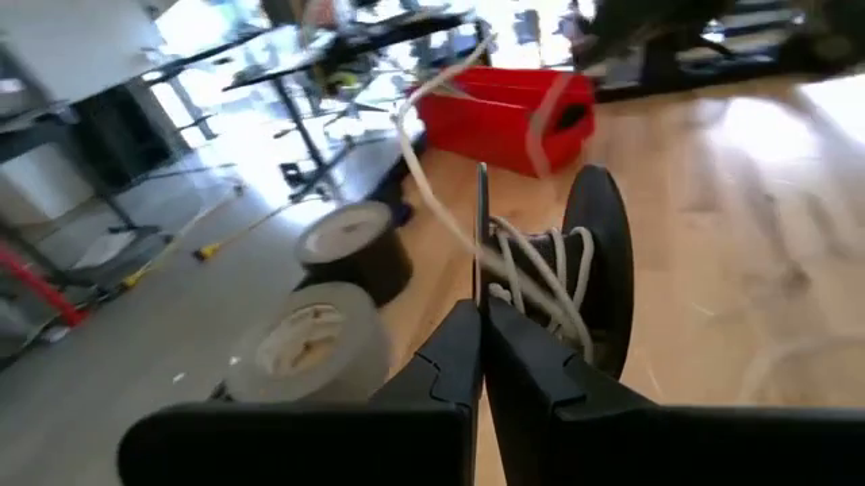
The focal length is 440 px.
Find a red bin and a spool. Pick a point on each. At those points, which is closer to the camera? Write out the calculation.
Red bin: at (476, 127), depth: about 59.6 cm
Spool: at (349, 245), depth: about 43.6 cm
Comparison: 43.6 < 59.6
Closer: spool
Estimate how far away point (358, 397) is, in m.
0.349
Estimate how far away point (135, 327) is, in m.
2.228
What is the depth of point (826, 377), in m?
0.267
